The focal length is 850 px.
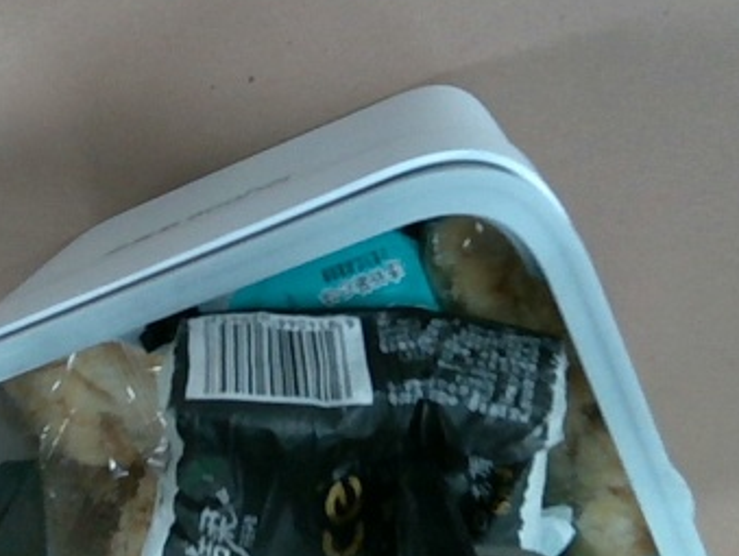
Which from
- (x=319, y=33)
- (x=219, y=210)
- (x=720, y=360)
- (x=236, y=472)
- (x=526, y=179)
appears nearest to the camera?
(x=526, y=179)

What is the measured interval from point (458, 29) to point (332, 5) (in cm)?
3.8

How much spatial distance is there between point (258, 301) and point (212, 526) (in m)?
0.044

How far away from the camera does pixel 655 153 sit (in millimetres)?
262

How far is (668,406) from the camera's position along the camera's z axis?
294 mm

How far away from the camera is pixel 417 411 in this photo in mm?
158

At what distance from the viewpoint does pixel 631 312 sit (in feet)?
0.924

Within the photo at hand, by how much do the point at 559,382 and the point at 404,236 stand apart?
0.040 m

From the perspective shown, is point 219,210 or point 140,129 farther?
point 140,129

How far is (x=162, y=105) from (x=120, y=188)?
0.032m

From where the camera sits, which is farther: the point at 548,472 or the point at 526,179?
the point at 548,472

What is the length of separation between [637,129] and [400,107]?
0.078 meters

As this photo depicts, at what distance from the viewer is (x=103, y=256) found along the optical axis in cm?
19.6

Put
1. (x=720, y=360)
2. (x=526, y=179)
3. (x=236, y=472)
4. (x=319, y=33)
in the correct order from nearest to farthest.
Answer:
1. (x=526, y=179)
2. (x=236, y=472)
3. (x=319, y=33)
4. (x=720, y=360)

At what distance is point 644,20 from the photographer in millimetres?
247

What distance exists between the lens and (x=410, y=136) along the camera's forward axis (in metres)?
0.173

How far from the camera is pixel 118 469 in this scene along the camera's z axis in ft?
0.625

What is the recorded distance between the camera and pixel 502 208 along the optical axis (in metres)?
0.144

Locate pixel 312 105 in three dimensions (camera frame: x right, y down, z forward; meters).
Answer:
(-0.018, -0.054, 0.259)

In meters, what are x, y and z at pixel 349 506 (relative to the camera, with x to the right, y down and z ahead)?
(-0.004, 0.043, 0.166)

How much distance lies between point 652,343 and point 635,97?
0.266 feet

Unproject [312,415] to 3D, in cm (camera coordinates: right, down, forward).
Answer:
(-1.1, 2.5, 15.8)

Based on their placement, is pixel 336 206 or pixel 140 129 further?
pixel 140 129
